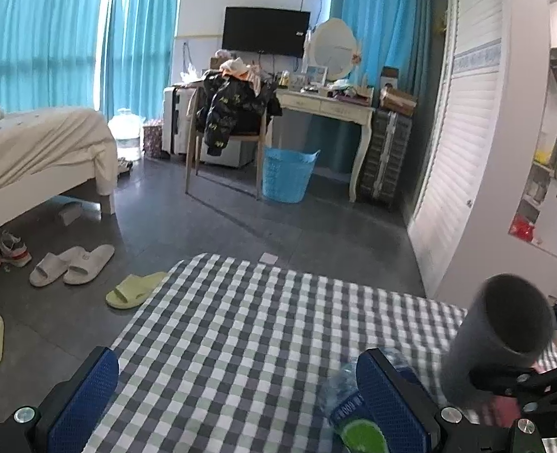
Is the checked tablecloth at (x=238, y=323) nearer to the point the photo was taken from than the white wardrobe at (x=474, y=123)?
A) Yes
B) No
A) Yes
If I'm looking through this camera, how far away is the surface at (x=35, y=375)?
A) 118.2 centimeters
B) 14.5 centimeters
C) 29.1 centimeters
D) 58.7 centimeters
D) 58.7 centimeters
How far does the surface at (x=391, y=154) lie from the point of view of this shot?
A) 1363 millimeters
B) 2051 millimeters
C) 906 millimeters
B) 2051 millimeters
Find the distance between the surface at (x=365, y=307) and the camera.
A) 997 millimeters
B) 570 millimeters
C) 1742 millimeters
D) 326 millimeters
D) 326 millimeters
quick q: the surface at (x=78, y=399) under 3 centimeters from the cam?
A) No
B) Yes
A) No
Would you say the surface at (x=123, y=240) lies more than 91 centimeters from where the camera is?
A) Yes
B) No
A) Yes
